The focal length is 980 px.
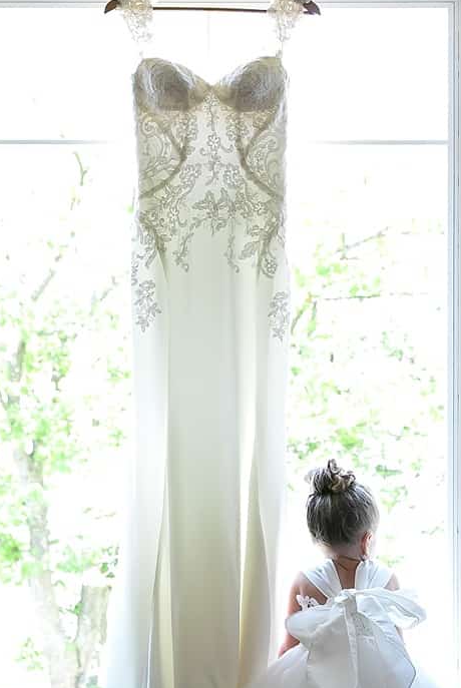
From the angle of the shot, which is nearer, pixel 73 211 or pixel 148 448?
pixel 148 448

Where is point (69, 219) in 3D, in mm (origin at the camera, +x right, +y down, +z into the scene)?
(-416, -315, 2635)

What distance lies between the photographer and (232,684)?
6.83 feet

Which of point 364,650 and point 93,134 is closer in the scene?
point 364,650

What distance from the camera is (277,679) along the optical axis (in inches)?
80.9

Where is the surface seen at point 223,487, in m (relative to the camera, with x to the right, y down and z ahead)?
(-0.01, 0.32, 2.18)

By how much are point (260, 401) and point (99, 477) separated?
56cm

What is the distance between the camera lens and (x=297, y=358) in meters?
2.55

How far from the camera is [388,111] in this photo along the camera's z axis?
2.63 m

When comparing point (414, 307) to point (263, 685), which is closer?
point (263, 685)

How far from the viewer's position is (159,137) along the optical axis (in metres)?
2.31

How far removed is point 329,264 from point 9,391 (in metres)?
0.89

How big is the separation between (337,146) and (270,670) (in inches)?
53.1

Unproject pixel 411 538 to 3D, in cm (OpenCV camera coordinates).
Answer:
(46, 50, 246)

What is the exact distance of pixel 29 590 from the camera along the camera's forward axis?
8.21 feet

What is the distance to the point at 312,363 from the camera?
2549 millimetres

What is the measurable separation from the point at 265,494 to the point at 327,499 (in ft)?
0.48

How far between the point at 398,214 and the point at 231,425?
2.54ft

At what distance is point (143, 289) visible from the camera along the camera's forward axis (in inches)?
88.9

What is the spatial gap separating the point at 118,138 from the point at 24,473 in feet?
2.94

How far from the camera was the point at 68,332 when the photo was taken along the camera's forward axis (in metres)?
2.59
